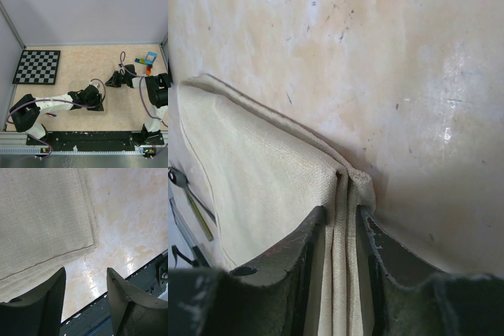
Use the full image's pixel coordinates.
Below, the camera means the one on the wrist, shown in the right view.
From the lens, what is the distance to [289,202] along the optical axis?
203mm

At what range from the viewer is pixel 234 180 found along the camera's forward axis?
286 mm

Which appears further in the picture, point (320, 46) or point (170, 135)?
point (170, 135)

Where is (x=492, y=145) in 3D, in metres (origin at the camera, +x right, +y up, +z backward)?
(0.048, 0.007, -0.091)

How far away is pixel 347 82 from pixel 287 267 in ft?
0.294

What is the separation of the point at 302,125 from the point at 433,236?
0.098 metres

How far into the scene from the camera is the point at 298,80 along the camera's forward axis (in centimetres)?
16.9

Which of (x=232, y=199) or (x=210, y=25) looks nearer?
(x=210, y=25)

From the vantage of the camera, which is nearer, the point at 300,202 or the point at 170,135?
the point at 300,202

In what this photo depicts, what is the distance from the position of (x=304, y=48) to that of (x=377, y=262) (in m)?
0.118

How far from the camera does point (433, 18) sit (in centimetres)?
9.6

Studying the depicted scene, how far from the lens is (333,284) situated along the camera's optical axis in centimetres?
17.4

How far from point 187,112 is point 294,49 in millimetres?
195

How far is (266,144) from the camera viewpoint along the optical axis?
20.0 cm

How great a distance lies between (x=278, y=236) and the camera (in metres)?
0.243

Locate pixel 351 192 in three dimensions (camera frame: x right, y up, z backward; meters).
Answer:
(0.008, -0.012, -0.150)

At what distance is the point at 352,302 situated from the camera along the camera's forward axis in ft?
0.567
